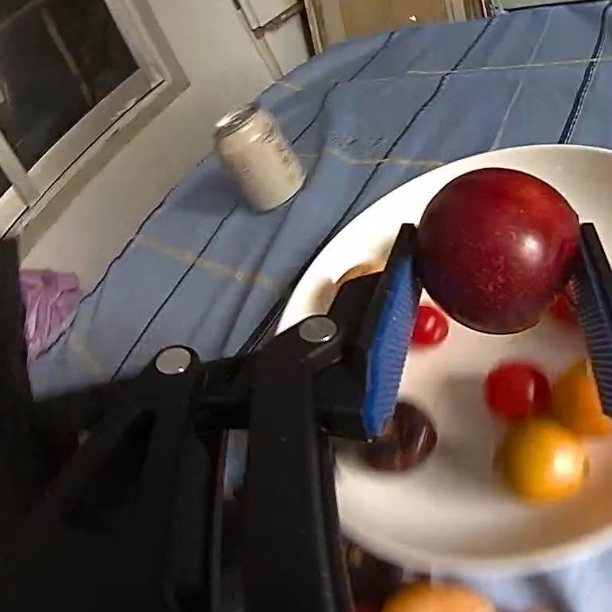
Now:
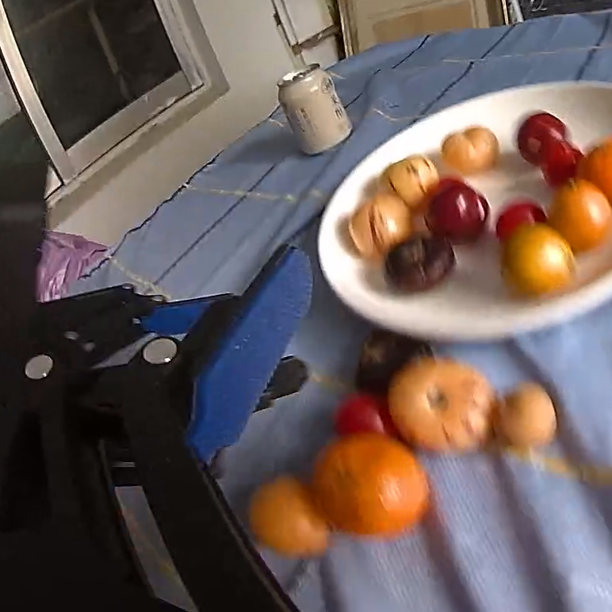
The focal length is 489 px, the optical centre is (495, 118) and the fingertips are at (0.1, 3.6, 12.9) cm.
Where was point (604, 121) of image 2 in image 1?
out of view
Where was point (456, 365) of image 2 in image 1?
[457, 590]
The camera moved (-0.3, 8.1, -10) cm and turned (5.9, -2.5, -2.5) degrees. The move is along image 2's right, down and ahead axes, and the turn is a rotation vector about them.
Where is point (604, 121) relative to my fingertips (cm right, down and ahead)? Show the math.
Match in image 1: out of view, so can't triangulate
Depth by eye ≈ 37.2 cm
Right of the camera ≈ 8.5 cm
Down from the camera ≈ 0.3 cm
From the fingertips = (right, down, depth) − fingertips = (8.5, 0.3, 37.2) − (0.1, 3.6, 12.9) = (8.4, -3.3, 24.3) cm
If I closed now, would that point be between the fingertips? no
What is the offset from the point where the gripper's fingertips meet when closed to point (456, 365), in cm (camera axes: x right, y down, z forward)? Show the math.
Match in image 1: (457, 590)
Lens distortion: too large to triangulate
Depth by eye ≈ 19.8 cm
Right of the camera ≈ -1.7 cm
Down from the camera ≈ 11.1 cm
From the fingertips = (right, down, depth) − fingertips = (-1.7, 11.1, 19.8) − (0.1, 3.6, 12.9) = (-1.8, 7.5, 6.9) cm
If I closed now, would that point be between the fingertips? no
